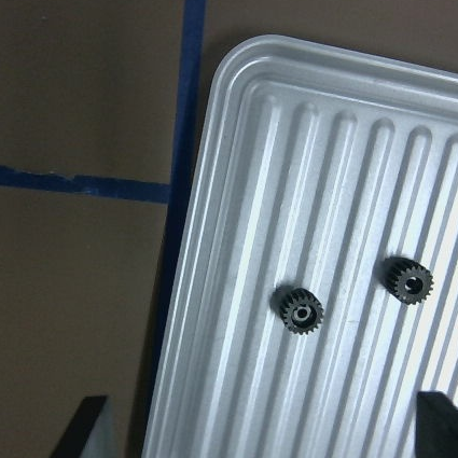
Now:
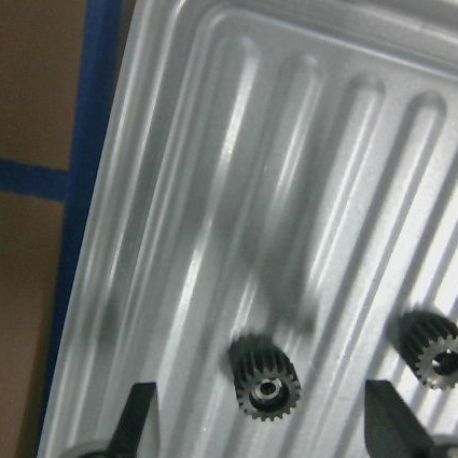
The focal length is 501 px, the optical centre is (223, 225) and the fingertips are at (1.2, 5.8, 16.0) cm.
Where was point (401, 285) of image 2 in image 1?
[380, 240]
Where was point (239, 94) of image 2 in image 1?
[270, 129]
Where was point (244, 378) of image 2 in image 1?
[286, 306]
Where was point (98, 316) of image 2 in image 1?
[191, 275]
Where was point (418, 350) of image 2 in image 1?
[395, 279]
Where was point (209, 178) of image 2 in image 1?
[255, 181]
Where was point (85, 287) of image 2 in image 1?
[185, 258]
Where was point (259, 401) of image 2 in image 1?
[297, 322]
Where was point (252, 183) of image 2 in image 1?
[282, 182]
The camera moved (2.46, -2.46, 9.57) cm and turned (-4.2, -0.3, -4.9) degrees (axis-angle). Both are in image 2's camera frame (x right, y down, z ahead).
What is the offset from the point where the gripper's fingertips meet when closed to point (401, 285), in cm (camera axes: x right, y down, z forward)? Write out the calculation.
Same point in image 1: (380, 240)
Lens distortion: small
With the camera's turn undone = (380, 240) rotated by (4.2, 0.3, 4.9) degrees = (383, 217)
Shift in y = 217 − 285 = -68 px
Pixels from centre = 217 − 225 = -8 px
Depth = (focal length × move down − pixels from centre × move ahead) ÷ shift = (501 × (-2.46) − (-8) × 9.57) ÷ (-68) = (-1232.46 − (-76.56)) ÷ (-68) = -1155.9 ÷ (-68) = 17.0 cm
Right of the camera = (x − centre x) × depth ÷ focal length = (401 − 223) × 17.0 ÷ 501 = 6.0 cm
Down from the camera = (y − centre y) × depth ÷ focal length = (285 − 225) × 17.0 ÷ 501 = 2.0 cm
Offset = (right, down, depth) − fingertips = (6.0, 2.0, 17.0) − (1.2, 5.8, 16.0) = (4.8, -3.8, 1.0) cm
Would the fingertips close on that exact spot? no
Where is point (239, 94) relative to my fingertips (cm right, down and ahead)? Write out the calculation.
Same point in image 1: (270, 129)
Lens distortion: small
With the camera's turn undone = (270, 129) rotated by (4.2, 0.3, 4.9) degrees = (283, 95)
Shift in x = 283 − 239 = 44 px
Pixels from centre = 283 − 223 = 60 px
Depth = (focal length × move right − pixels from centre × move ahead) ÷ shift = (501 × 2.46 − 60 × 9.57) ÷ 44 = (1232.46 − 574.2) ÷ 44 = 658.26 ÷ 44 = 15.0 cm
Right of the camera = (x − centre x) × depth ÷ focal length = (239 − 223) × 15.0 ÷ 501 = 0.5 cm
Down from the camera = (y − centre y) × depth ÷ focal length = (94 − 225) × 15.0 ÷ 501 = -3.9 cm
Offset = (right, down, depth) − fingertips = (0.5, -3.9, 15.0) − (1.2, 5.8, 16.0) = (-0.7, -9.7, -1.0) cm
Would the fingertips close on that exact spot? no
